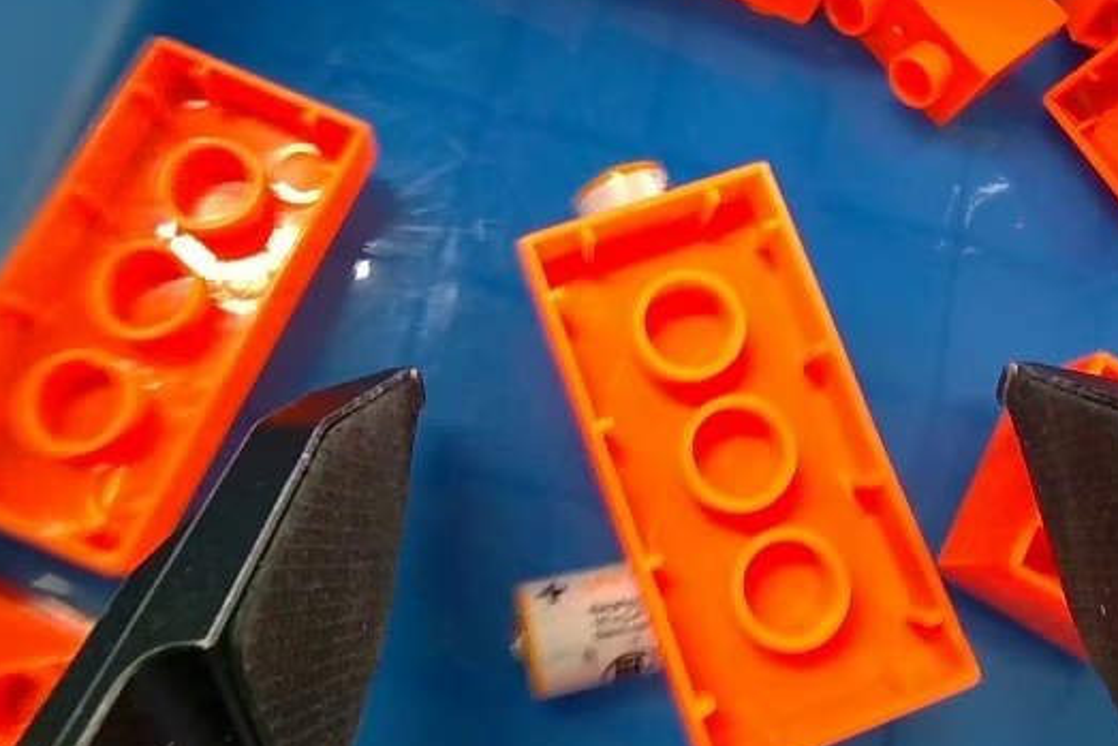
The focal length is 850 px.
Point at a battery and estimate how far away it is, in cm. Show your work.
Position in the image: (582, 638)
Edge pixels: (567, 574), (595, 686)
Size in pixels = sqrt((595 - 567)^2 + (686 - 574)^2) = 115 px
Actual size ≈ 1.4 cm
Depth = focal length * actual size / size in pixels = 850 * 1.4 / 115 = 10.3 cm
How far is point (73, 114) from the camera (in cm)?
11.2
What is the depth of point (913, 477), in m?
0.119
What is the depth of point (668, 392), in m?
0.097
